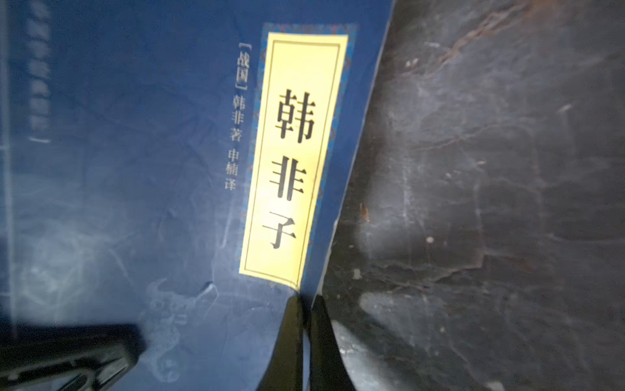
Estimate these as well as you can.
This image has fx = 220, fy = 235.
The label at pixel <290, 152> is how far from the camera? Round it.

0.09 meters.

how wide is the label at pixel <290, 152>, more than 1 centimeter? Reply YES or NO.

YES.

